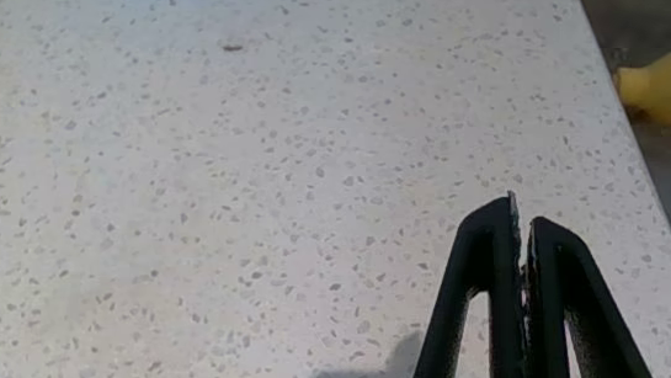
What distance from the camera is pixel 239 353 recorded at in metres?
0.277

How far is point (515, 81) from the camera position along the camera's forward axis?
0.347 meters

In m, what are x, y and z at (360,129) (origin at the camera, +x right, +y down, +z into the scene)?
(0.011, -0.023, 0.332)

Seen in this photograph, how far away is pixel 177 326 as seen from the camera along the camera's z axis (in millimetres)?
284

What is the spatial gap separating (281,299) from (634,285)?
13.0cm

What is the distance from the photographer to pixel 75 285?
29.5 centimetres

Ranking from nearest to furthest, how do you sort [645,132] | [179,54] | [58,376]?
[58,376] < [179,54] < [645,132]

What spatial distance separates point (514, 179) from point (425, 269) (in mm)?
56

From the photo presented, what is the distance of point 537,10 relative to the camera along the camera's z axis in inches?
14.67

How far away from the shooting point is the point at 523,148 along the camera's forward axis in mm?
326

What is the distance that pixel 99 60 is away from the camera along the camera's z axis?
35.4 cm

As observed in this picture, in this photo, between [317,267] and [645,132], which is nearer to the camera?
[317,267]

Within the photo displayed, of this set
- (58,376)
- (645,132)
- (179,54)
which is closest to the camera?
(58,376)

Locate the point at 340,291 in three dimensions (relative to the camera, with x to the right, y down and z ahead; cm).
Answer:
(0.3, 3.7, 29.0)

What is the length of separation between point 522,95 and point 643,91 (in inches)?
11.70

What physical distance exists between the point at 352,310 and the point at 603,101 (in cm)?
14.7

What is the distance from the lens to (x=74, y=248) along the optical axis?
0.303 metres

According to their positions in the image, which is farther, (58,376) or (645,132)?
(645,132)

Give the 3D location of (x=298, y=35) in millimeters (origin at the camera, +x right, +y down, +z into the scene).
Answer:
(-14, -66, 363)

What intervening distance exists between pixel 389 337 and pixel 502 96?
4.82 inches

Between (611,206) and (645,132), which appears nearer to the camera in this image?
(611,206)

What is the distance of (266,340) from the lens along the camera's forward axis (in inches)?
11.00

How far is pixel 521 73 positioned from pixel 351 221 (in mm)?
106
